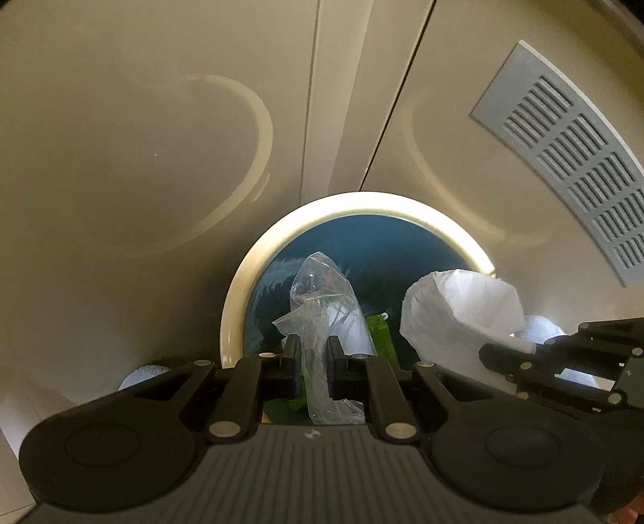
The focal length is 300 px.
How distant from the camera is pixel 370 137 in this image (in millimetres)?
282

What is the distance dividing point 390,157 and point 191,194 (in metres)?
0.206

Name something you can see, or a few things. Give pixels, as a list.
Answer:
- tissue (455, 310)
- grey vent grille (572, 149)
- crumpled clear plastic wrapper (322, 298)

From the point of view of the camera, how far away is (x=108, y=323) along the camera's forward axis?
0.160m

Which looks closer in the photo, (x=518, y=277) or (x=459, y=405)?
(x=459, y=405)

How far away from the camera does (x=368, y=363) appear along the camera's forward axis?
4.02 inches

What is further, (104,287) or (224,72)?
(104,287)

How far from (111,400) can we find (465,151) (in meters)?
0.278

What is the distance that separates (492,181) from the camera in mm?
222

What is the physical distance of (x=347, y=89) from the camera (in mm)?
239

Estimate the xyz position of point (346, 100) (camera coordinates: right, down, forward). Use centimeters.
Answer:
(2.9, -16.2, 25.2)

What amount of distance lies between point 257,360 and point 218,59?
0.132 m

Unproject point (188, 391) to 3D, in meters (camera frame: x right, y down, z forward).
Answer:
(-0.036, 0.034, 0.075)

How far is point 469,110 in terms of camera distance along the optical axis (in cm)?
18.5

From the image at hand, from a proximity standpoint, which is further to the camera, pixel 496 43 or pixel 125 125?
pixel 496 43

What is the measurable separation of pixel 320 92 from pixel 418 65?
8.2 centimetres

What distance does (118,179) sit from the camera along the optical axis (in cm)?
10.8

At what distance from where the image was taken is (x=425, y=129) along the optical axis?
0.753 ft
